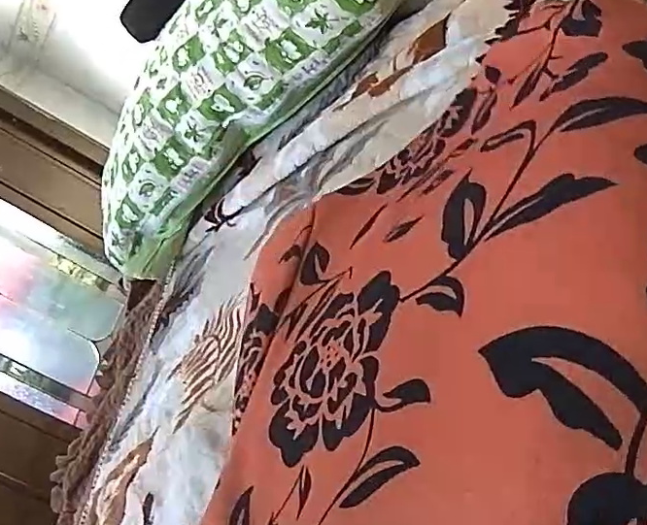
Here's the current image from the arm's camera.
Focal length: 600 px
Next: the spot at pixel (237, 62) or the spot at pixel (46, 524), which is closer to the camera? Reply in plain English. It looks like the spot at pixel (237, 62) is nearer.
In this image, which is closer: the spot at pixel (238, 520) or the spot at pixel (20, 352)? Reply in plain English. The spot at pixel (238, 520) is closer.
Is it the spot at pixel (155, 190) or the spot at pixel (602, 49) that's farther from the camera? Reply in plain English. The spot at pixel (155, 190).
